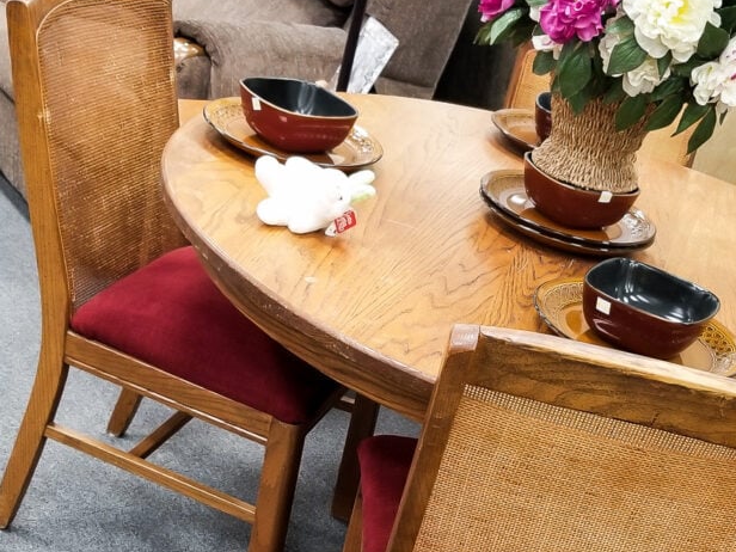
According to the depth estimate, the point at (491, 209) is 2.3 meters from the camera.
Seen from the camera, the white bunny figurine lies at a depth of 2.0 meters.
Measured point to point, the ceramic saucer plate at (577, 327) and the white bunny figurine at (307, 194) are 0.4 meters apart.
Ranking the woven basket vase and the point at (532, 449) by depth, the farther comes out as the woven basket vase.
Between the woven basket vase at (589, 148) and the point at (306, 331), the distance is 0.6 meters.
